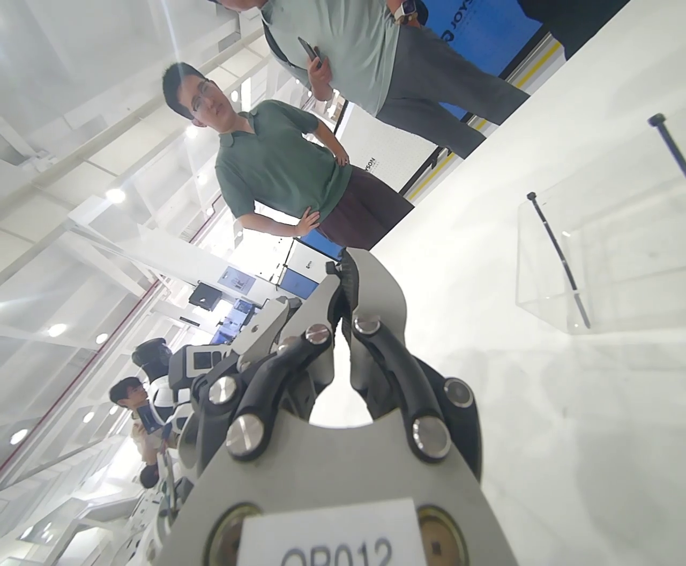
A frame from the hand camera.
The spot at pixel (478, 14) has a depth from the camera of 144 cm.
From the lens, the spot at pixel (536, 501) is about 13 cm away.
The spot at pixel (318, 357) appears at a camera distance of 8 cm.
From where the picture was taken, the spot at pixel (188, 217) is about 427 cm away.
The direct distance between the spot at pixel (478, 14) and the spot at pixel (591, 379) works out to 217 cm.
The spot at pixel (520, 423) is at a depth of 16 cm.
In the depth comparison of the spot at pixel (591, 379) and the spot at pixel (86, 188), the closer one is the spot at pixel (591, 379).
